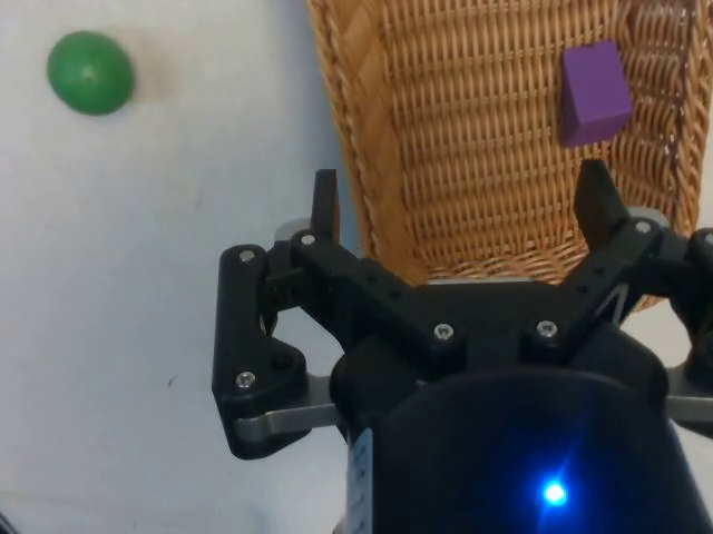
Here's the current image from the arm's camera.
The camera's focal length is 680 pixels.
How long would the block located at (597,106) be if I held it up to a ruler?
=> 2.2 inches
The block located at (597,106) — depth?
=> 14.5 inches
